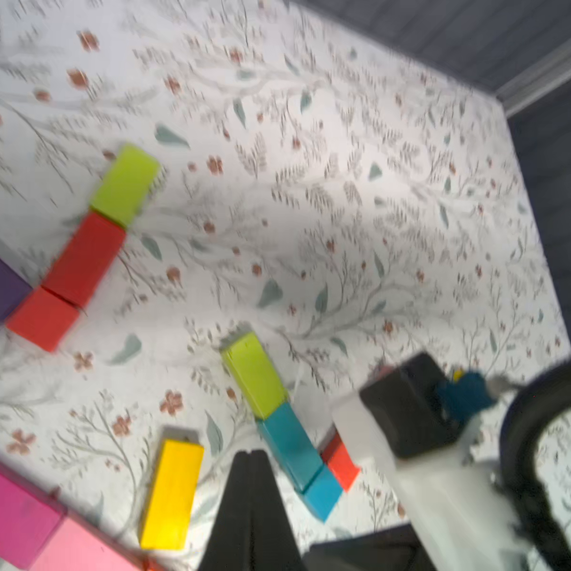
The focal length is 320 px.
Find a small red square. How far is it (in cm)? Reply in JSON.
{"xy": [43, 318], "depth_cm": 20.2}
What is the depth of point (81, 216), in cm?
24.0
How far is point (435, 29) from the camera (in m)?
0.512
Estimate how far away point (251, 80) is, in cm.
34.7
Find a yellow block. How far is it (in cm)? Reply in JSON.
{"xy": [167, 520], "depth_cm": 20.8}
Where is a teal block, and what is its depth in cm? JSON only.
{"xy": [297, 455], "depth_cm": 25.7}
